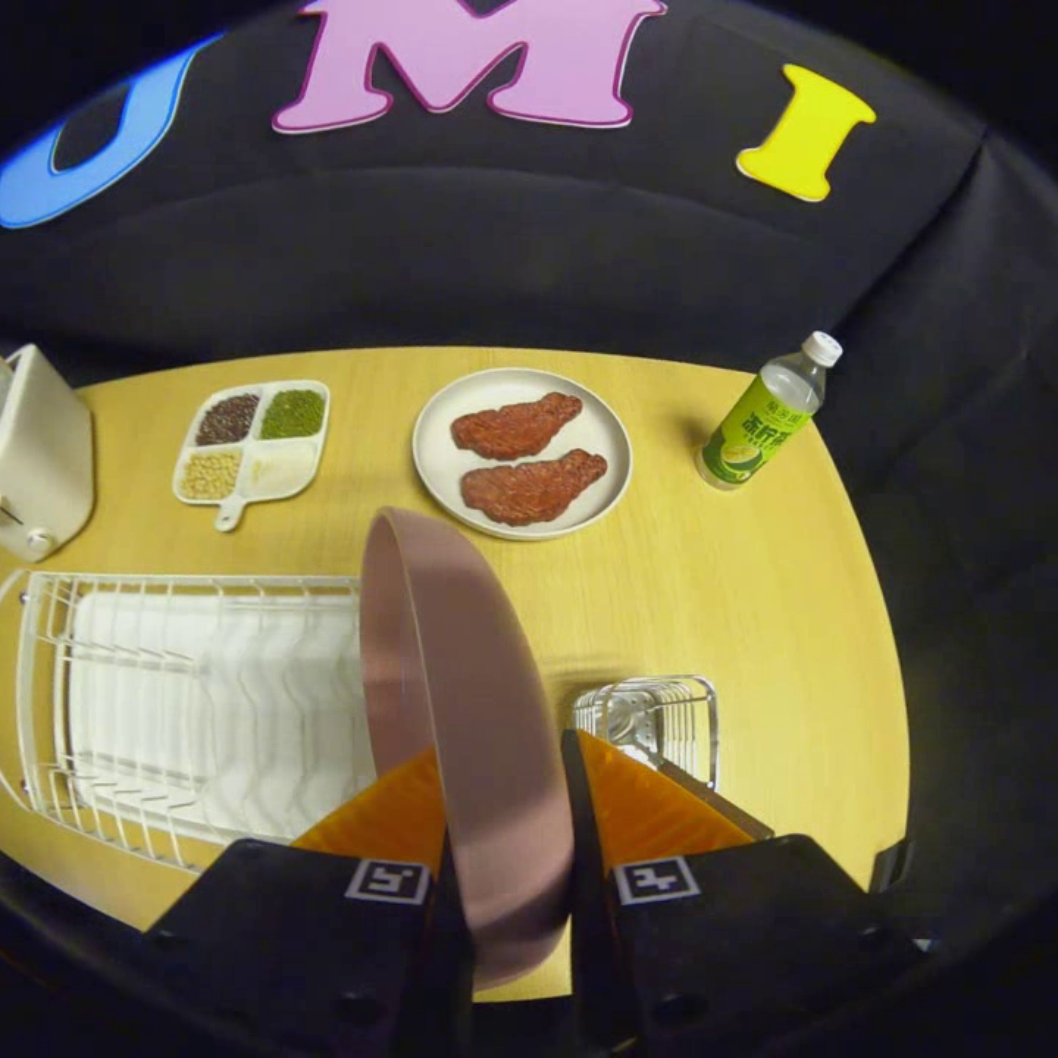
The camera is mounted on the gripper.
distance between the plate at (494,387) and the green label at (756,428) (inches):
10.3
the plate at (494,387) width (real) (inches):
8.0
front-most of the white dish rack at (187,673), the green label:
white dish rack
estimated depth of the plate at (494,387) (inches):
18.4
